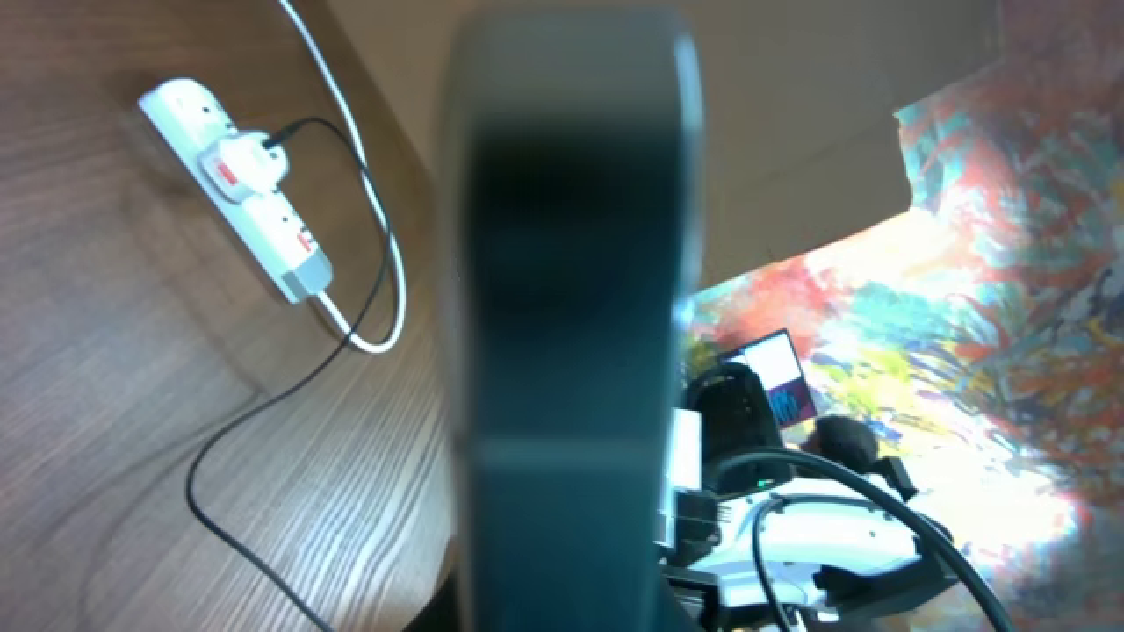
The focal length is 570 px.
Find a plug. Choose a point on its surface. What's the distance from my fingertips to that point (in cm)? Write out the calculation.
Where the fingertips would meet: at (557, 518), depth ≈ 9.5 cm
Plug: at (243, 167), depth ≈ 45.3 cm
Forward = object depth - fingertip depth = 45.3 - 9.5 = 35.8 cm
Right of the fingertips ≈ -25.5 cm
Down from the fingertips ≈ -15.4 cm
Straight-line distance = √(forward² + right² + down²) = √(35.8² + (-25.5)² + (-15.4)²) = 46.6 cm
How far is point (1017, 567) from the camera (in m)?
3.201
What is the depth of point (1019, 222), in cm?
235.3
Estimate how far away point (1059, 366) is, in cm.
264.6
